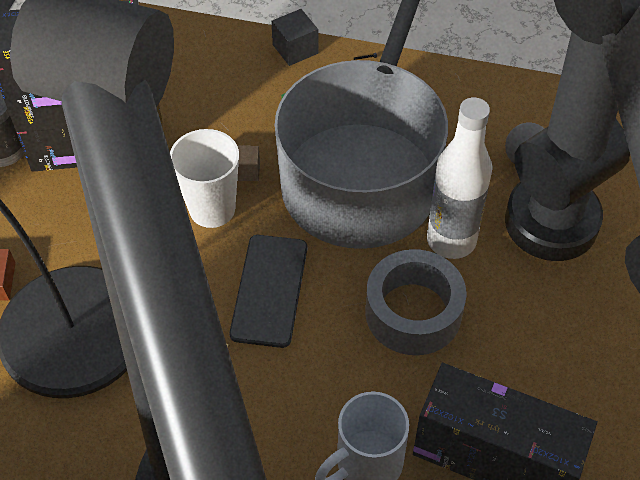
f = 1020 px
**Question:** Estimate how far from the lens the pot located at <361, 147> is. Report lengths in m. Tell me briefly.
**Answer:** About 1.30 m from the camera.

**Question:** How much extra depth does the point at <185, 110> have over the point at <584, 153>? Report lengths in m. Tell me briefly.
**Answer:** Estimated 0.27 m.

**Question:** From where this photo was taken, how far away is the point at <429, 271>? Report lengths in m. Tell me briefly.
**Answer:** Close to 1.16 m.

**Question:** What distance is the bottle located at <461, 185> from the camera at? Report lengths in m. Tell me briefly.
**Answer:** It's roughly 1.10 m from the lens.

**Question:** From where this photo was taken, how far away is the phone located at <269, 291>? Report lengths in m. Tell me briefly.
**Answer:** 1.18 m or so.

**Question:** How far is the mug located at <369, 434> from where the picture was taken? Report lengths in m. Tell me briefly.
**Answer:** Approximately 1.08 m.

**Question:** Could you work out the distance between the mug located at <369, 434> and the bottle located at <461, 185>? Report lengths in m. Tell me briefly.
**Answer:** Best guess: 0.28 m.

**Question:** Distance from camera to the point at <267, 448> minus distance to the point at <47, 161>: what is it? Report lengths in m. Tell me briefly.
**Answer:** Looks like -0.20 m.

